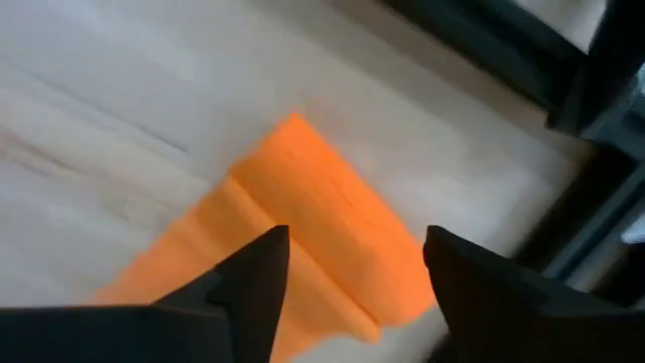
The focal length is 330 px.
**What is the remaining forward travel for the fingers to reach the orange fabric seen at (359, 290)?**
29 millimeters or so.

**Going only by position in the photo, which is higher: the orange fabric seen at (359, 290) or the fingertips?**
The fingertips are higher in the photo.

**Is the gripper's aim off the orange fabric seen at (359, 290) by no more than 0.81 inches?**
no

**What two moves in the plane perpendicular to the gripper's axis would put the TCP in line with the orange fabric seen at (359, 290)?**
You'd move 5 millimeters right and 45 millimeters down.

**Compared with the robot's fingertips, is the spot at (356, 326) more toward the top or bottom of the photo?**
The spot at (356, 326) is nearer the bottom of the photo than the robot's fingertips.

